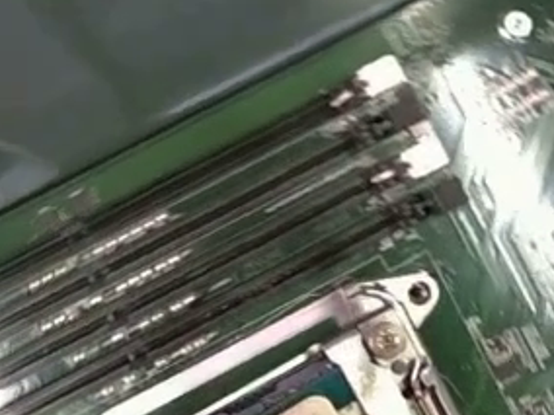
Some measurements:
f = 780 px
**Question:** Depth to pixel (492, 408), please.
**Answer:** 18.9 centimetres

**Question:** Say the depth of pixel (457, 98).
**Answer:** 19.0 centimetres

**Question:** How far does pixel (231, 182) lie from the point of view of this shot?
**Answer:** 18.3 centimetres

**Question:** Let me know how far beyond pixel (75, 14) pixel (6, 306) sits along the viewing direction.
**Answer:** 9.2 centimetres

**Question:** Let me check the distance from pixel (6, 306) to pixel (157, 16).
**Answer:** 10.2 centimetres

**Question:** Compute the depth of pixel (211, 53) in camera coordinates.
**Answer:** 14.3 centimetres

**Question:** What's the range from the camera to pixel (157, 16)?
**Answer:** 10.4 centimetres

